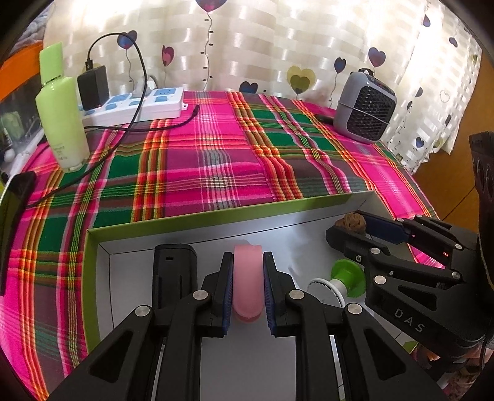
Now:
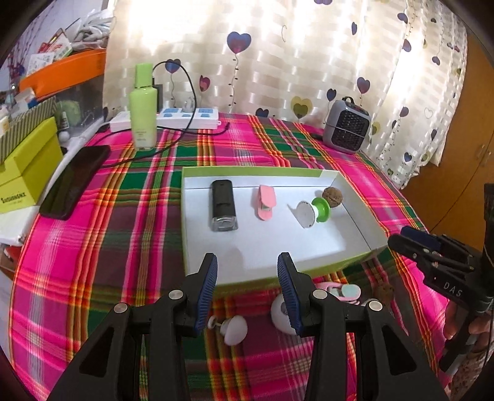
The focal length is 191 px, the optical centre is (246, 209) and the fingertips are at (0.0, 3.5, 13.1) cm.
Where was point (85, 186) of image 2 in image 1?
[11, 241]
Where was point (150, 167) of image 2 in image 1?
[73, 205]
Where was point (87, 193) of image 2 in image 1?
[13, 255]
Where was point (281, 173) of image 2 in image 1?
[275, 211]
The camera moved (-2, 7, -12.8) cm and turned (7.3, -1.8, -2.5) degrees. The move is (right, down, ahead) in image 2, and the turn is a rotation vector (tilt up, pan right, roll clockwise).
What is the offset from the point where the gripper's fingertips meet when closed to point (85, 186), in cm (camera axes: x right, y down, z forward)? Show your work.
Same point in image 1: (11, 241)
Lens distortion: too large to triangulate
Depth by eye ≈ 20.3 cm
Right of the camera ≈ -23.6 cm
Down from the camera ≈ -3.5 cm
From the fingertips = (right, down, depth) − fingertips = (-23.6, -3.5, 20.3) − (0.0, 3.5, 13.1) = (-23.6, -7.0, 7.2) cm
Between the fingers? no
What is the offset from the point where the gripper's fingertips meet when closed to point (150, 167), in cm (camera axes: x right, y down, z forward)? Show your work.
Same point in image 1: (73, 205)
Lens distortion: too large to triangulate
Depth by eye ≈ 26.1 cm
Right of the camera ≈ -14.8 cm
Down from the camera ≈ -6.5 cm
From the fingertips = (right, down, depth) − fingertips = (-14.8, -6.5, 26.1) − (0.0, 3.5, 13.1) = (-14.8, -10.0, 13.0) cm
Between the fingers? no
